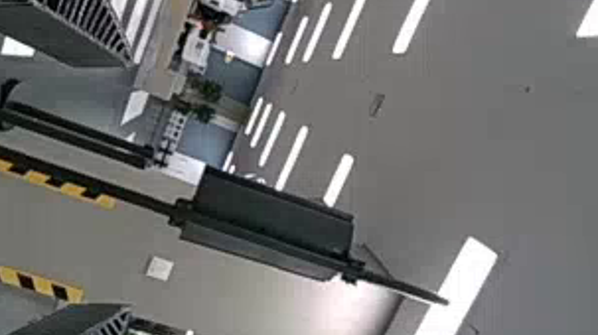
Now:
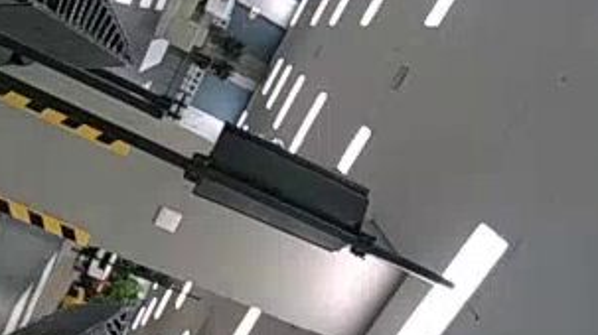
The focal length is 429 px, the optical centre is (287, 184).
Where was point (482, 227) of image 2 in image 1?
[470, 241]
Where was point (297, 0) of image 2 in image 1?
[270, 41]
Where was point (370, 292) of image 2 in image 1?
[368, 320]
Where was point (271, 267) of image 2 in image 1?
[267, 304]
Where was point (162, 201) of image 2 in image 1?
[152, 251]
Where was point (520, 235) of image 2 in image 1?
[507, 245]
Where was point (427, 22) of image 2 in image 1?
[394, 50]
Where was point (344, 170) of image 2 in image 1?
[330, 200]
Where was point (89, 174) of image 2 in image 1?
[76, 230]
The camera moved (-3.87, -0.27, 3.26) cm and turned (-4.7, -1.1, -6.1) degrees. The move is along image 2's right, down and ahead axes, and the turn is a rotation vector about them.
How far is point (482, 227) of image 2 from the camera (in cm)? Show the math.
In image 1: (470, 241)
Lens distortion: small
Corrected for the turn = (470, 241) rotated by (4.7, 1.1, 6.1) degrees = (473, 225)
Parallax in x = 473 - 482 = -9 px, too small to triangulate
Depth ~ 234.9 cm
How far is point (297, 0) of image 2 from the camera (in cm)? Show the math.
In image 1: (270, 41)
Lens distortion: small
Corrected for the turn = (270, 41) rotated by (4.7, 1.1, 6.1) degrees = (296, 0)
Parallax in x = 296 - 297 = -1 px, too small to triangulate
Depth ~ 1159.4 cm
